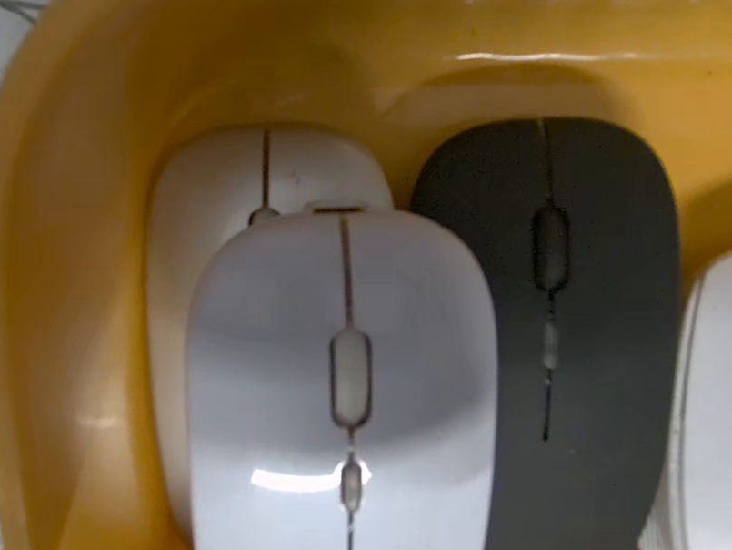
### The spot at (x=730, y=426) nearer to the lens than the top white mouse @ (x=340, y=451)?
no

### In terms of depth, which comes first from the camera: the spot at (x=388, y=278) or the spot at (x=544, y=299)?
the spot at (x=388, y=278)

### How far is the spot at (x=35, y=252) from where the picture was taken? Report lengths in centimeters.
8.9 centimeters

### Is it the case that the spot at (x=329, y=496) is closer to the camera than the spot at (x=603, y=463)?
yes

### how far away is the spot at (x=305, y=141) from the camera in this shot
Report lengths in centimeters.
12.7 centimeters

